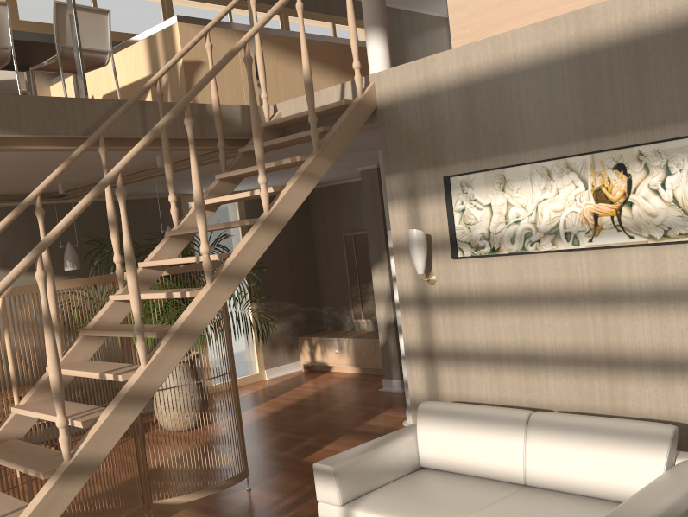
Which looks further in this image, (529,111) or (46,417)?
(529,111)

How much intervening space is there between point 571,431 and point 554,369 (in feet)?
1.95

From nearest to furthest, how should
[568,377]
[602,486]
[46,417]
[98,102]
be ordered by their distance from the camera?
[602,486], [46,417], [568,377], [98,102]

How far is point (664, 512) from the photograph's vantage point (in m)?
2.79

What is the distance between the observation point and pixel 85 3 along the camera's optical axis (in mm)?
8389

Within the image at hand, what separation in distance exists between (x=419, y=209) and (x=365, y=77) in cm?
93

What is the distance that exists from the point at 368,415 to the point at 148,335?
374cm

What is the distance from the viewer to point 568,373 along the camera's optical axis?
404 centimetres

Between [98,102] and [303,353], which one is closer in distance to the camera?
[98,102]

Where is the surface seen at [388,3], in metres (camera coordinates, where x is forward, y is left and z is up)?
(11.68, -0.68, 3.85)

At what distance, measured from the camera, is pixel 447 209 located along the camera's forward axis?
4493 mm

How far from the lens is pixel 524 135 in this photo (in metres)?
4.09

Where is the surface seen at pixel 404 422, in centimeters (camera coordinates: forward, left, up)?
(672, -54, -145)

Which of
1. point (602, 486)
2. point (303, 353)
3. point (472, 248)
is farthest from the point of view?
point (303, 353)

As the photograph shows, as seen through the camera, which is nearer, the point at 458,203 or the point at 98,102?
the point at 458,203

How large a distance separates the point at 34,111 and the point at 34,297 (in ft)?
12.7

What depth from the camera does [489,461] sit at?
3857mm

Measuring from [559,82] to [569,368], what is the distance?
4.91ft

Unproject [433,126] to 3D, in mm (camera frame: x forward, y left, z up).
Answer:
(4532, -532, 776)

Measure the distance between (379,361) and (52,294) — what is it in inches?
204

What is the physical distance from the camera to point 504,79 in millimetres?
4149

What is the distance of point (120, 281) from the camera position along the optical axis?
4612mm

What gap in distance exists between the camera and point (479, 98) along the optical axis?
4.28 metres
